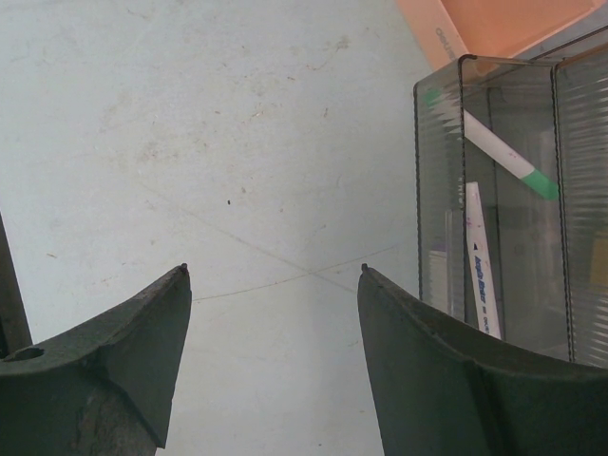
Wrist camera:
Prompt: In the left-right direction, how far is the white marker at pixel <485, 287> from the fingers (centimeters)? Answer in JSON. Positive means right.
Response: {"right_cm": 14.4}

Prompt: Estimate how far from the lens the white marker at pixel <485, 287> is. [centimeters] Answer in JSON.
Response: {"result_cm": 27.8}

